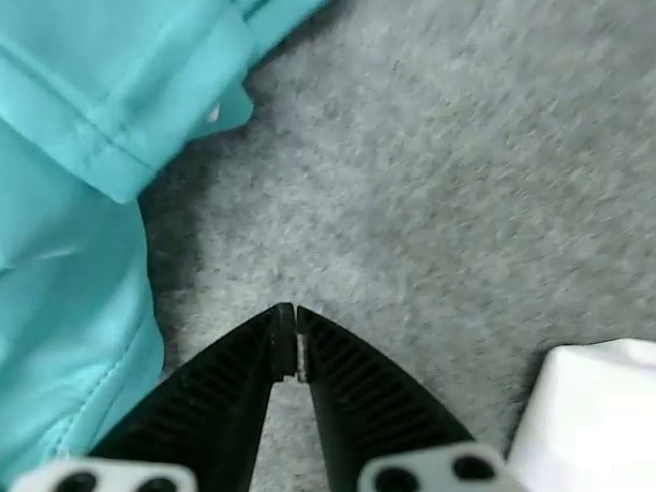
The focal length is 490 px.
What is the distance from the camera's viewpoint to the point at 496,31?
5.68 inches

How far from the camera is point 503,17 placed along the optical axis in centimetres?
14.3

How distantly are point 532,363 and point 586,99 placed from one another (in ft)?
0.312

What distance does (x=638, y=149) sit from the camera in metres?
0.160

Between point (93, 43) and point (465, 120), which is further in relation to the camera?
point (465, 120)

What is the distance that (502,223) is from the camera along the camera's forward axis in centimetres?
16.5

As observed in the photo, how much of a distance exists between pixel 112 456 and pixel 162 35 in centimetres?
7.4

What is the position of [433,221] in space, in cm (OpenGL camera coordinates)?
(3.5, 0.8, -16.3)

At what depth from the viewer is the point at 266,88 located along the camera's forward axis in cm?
14.4

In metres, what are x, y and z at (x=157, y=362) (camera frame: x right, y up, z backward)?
(-0.055, -0.038, -0.158)

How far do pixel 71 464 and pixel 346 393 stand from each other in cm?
4.8

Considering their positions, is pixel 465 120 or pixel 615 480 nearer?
pixel 465 120

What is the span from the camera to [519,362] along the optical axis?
184mm

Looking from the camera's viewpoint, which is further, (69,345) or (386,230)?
(386,230)

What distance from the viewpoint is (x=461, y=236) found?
16.5 centimetres

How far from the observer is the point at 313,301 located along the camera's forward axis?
169 mm

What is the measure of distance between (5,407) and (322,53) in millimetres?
130
